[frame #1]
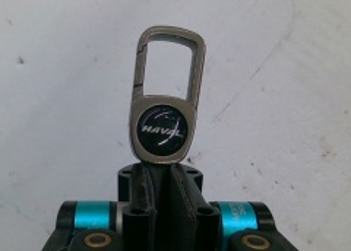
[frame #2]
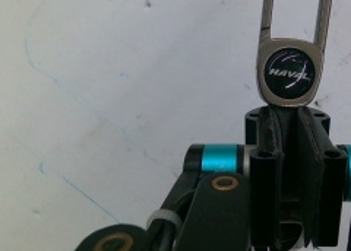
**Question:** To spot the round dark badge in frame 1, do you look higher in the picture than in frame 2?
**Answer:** no

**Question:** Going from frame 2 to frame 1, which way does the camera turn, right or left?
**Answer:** right

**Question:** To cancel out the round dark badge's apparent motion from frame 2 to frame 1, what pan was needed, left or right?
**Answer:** left

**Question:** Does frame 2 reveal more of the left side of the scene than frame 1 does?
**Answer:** yes

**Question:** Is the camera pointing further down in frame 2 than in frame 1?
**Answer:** yes

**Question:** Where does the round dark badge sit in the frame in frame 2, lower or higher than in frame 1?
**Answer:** higher

